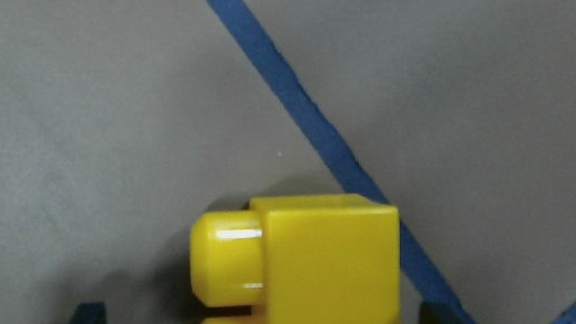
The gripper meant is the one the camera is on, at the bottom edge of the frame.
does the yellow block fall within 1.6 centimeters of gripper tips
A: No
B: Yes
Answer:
A
